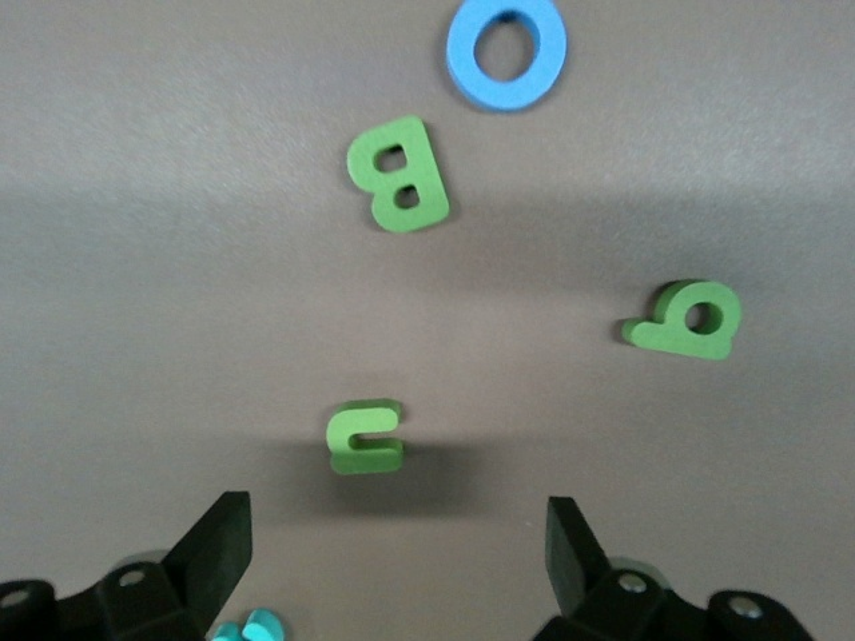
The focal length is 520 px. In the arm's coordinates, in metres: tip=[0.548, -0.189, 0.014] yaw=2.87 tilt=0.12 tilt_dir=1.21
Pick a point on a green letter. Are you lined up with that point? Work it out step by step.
Green letter: pixel (408, 134)
Going straight down, the gripper lands at: (403, 489)
Offset right in the image: about 0.005 m
Offset up in the image: about 0.119 m
Image right, in the arm's axes = (cos(yaw), sin(yaw)) = (cos(2.87), sin(2.87)) = (-0.963, 0.268)
Image up, in the arm's axes = (-sin(yaw), cos(yaw)) = (-0.268, -0.963)
Move = offset right * image right + offset up * image up = 0.005 * (-0.963, 0.268) + 0.119 * (-0.268, -0.963) = (-0.037, -0.113) m
Goal = tip + move = (0.548, -0.189) + (-0.037, -0.113) = (0.511, -0.302) m
Length of the move = sqrt((-0.037)^2 + (-0.113)^2) = 0.119 m
Lined up (within 0.02 m)? 0.119 >= 0.02, so no
